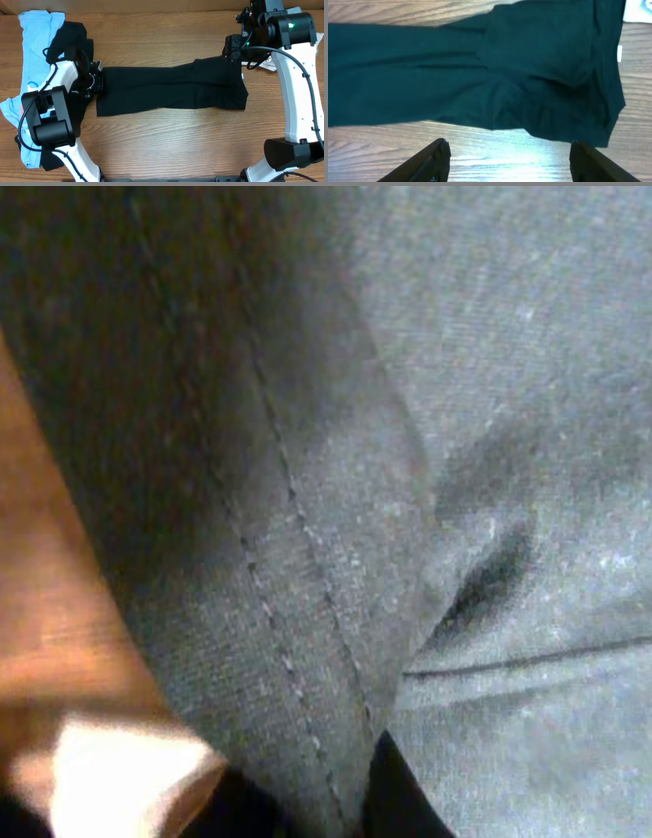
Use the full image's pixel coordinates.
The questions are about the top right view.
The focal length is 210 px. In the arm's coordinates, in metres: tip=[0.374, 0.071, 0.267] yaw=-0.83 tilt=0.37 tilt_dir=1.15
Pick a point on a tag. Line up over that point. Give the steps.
Tag: pixel (619, 52)
Spot straight below the gripper: (534, 79)
Offset right in the picture ≈ 0.135 m
Offset up in the picture ≈ 0.045 m
Picture right, in the arm's axes = (cos(yaw), sin(yaw)) = (cos(-0.83), sin(-0.83)) = (0.675, -0.738)
Picture up, in the arm's axes = (-sin(yaw), cos(yaw)) = (0.738, 0.675)
Move = offset right · picture right + offset up · picture up = 0.135 · (0.675, -0.738) + 0.045 · (0.738, 0.675) = (0.124, -0.069) m
Goal = tip + move = (0.374, 0.071) + (0.124, -0.069) = (0.498, 0.002) m
Length of the move = √(0.124² + (-0.069)²) = 0.142 m
Already lined up (within 0.02 m)? 0.142 ≥ 0.02, so no
